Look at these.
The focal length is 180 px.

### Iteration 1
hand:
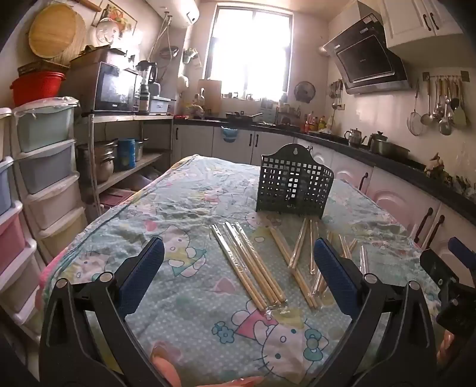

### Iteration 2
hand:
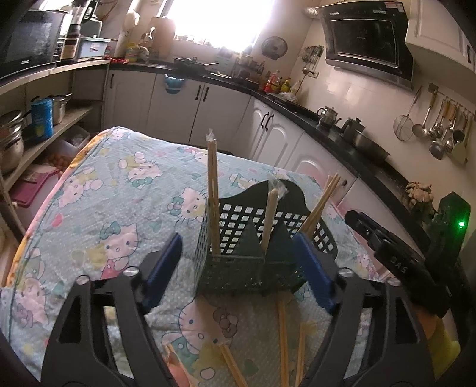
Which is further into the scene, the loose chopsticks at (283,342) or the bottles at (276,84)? the bottles
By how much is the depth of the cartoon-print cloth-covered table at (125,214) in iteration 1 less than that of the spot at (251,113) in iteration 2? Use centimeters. 110.2 cm
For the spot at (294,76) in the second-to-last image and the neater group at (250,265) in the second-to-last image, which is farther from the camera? the spot at (294,76) in the second-to-last image
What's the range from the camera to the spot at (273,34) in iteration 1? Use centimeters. ~189.8 cm
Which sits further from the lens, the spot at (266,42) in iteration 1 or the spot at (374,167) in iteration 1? the spot at (266,42) in iteration 1
